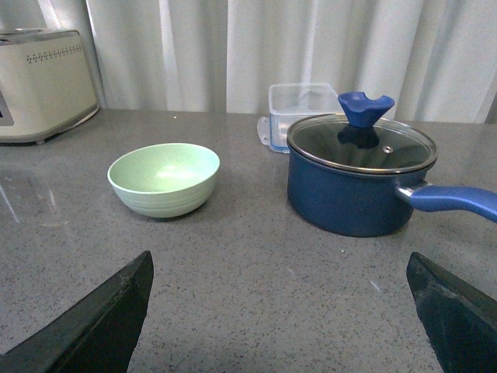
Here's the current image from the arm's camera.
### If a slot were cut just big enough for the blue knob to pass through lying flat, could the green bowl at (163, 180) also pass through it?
no

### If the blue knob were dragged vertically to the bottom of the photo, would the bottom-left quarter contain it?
no

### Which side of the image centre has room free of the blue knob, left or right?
left

